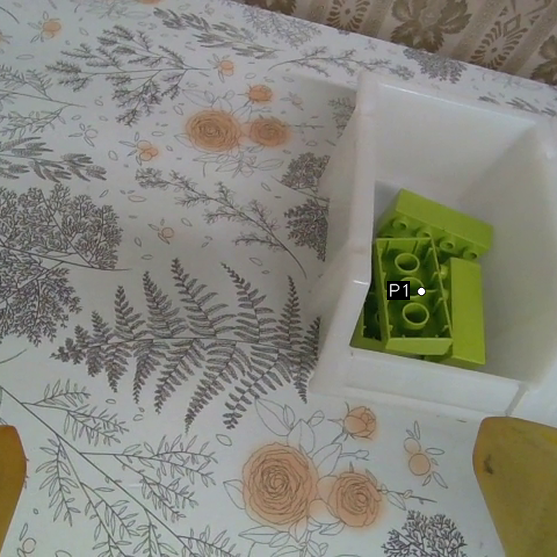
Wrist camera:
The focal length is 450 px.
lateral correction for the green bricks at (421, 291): right
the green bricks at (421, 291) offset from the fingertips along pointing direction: 14 centimetres
